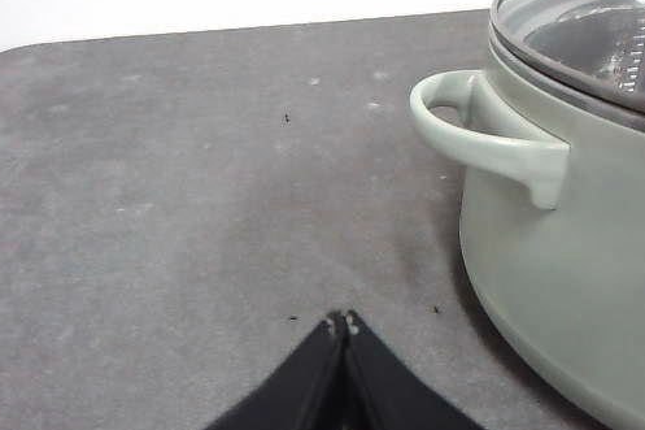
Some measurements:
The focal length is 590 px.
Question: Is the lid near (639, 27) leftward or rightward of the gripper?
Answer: Right.

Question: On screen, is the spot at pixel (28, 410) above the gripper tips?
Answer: No.

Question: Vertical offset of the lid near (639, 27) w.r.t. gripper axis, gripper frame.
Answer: Up 2.1 inches.

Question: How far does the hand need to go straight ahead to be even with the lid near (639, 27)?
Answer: ~8.5 inches.

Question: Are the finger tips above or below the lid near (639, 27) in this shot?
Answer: Below.

